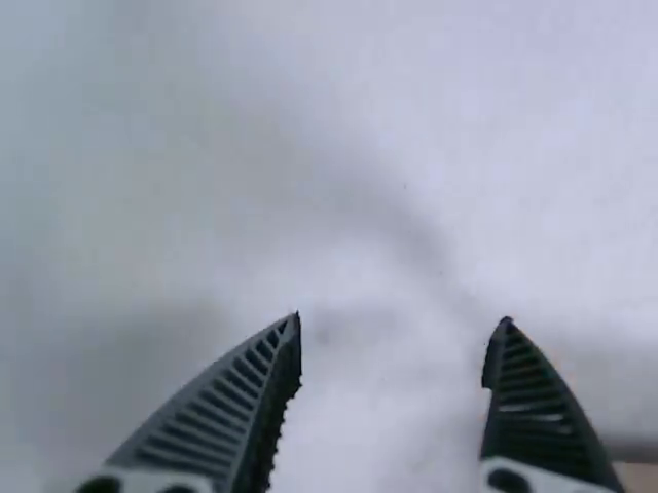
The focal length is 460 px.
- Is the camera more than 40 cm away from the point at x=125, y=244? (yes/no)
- No
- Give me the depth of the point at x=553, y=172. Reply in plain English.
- Depth: 14.7 cm.
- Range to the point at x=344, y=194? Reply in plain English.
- About 15.4 cm from the camera.
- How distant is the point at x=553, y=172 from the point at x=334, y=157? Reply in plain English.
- It comes to 7.0 cm.
